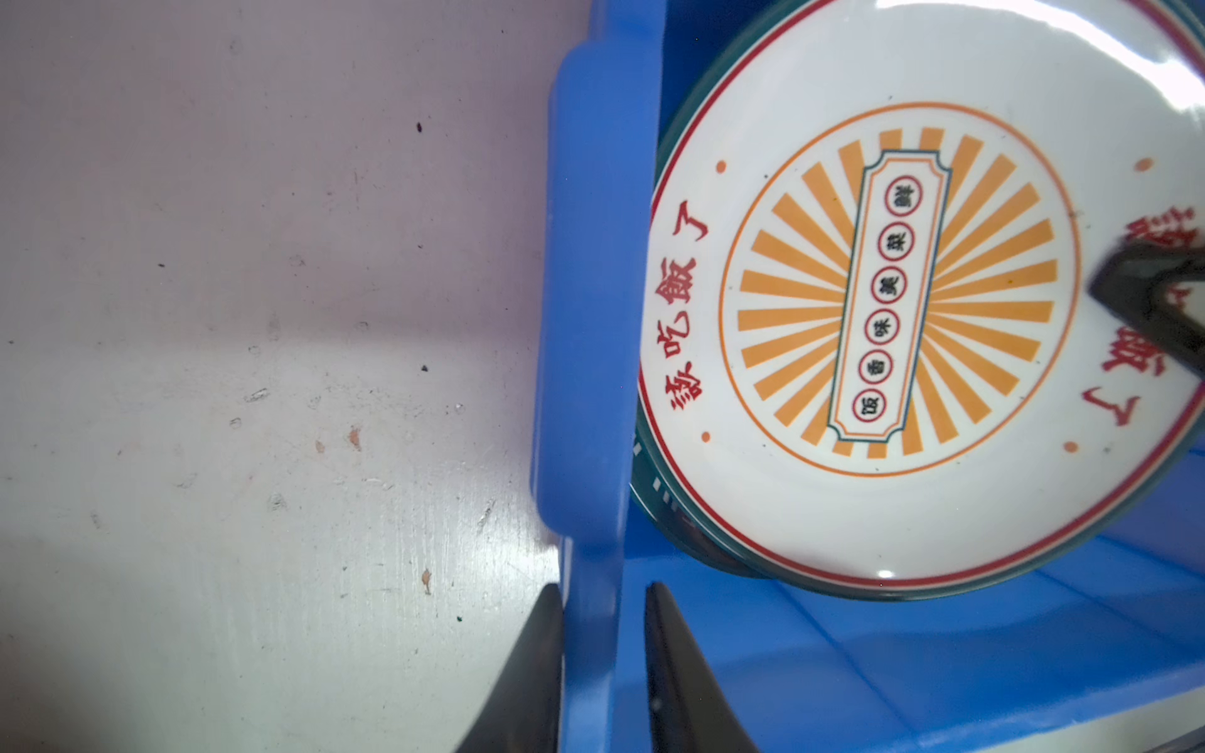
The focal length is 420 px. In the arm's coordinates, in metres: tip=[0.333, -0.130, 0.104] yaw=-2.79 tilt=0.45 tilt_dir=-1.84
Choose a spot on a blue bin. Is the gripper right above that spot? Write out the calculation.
Blue bin: pixel (1077, 641)
Going straight down, the gripper lands at: (602, 613)
Error right in the picture ≈ 0.197 m
Error up in the picture ≈ -0.057 m
Picture right, in the arm's axes = (cos(yaw), sin(yaw)) = (cos(-2.79), sin(-2.79)) = (-0.939, -0.344)
Picture up, in the arm's axes = (-sin(yaw), cos(yaw)) = (0.344, -0.939)
Move = error right · picture right + error up · picture up = 0.197 · (-0.939, -0.344) + (-0.057) · (0.344, -0.939) = (-0.205, -0.014) m
Target = tip + move = (0.333, -0.130) + (-0.205, -0.014) = (0.128, -0.144) m
Length of the move = √((-0.205)² + (-0.014)²) = 0.205 m
Lined up (within 0.02 m)? 0.205 ≥ 0.02, so no
